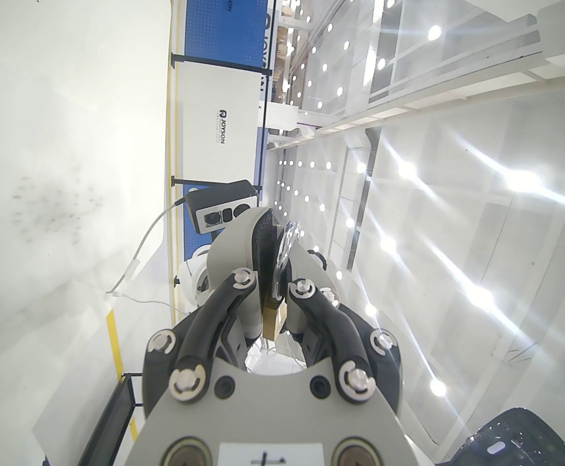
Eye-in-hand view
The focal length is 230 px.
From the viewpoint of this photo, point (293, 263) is 11 centimetres away.
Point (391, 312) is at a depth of 477 centimetres.
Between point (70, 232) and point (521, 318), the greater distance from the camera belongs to point (521, 318).
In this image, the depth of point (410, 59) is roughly 372 centimetres.
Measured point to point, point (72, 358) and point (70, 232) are 17 centimetres apart.
